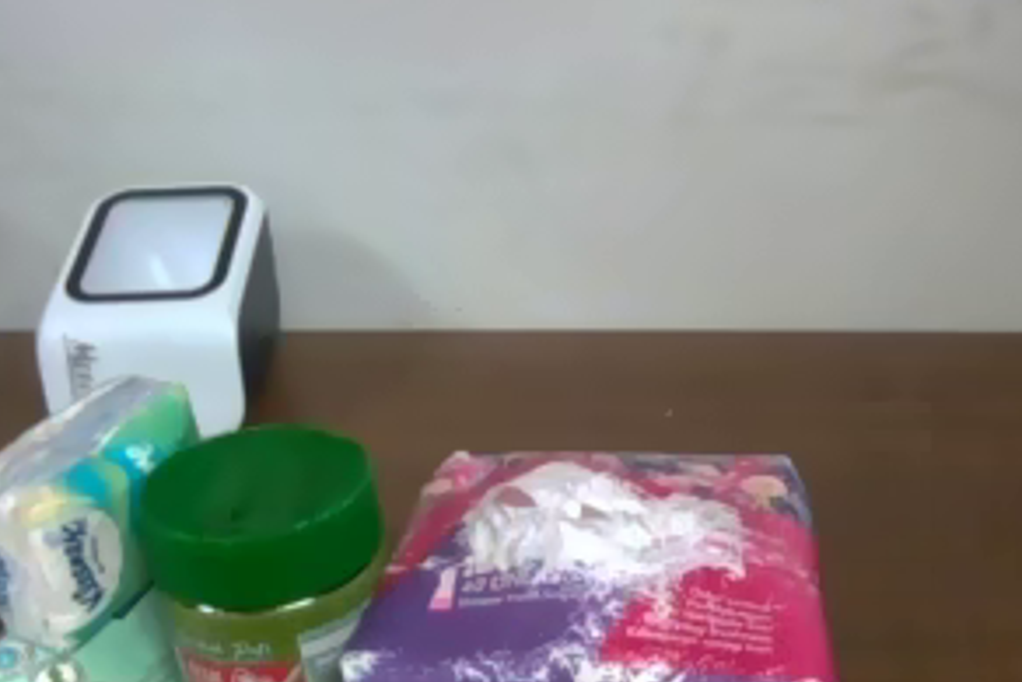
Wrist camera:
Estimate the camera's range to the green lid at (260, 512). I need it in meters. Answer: 0.310 m
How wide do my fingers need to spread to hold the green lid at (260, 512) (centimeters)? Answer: 6.4 cm
